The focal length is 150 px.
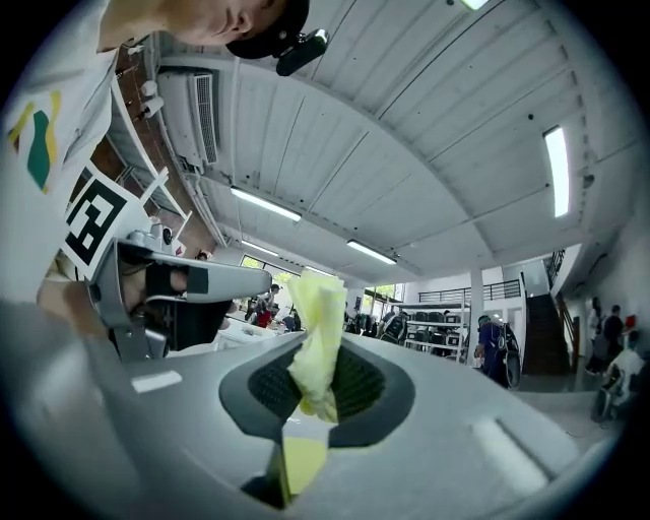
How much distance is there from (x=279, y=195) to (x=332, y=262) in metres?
2.70

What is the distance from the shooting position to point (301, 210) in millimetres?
2651

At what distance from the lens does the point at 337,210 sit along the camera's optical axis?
2.48 metres

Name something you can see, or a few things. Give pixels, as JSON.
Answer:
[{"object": "cloth", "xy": [317, 334]}]

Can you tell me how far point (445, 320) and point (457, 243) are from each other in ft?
4.77

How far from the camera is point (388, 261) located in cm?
290.6

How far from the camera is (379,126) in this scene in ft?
3.33

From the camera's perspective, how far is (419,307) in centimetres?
302.8

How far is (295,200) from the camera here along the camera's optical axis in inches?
98.95

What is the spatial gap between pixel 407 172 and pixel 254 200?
208.0 centimetres

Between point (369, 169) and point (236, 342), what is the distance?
2216 millimetres

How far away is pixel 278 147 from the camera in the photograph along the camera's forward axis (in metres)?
1.61

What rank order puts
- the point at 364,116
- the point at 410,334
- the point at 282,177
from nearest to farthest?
the point at 364,116, the point at 282,177, the point at 410,334

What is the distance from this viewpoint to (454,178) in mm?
1304

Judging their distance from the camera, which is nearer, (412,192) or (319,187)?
(412,192)

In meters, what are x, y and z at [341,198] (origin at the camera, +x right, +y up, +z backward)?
(0.291, 0.862, -2.202)

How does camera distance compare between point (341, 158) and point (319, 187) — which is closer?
point (341, 158)

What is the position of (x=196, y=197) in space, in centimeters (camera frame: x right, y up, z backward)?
(-241.3, 112.4, -235.1)
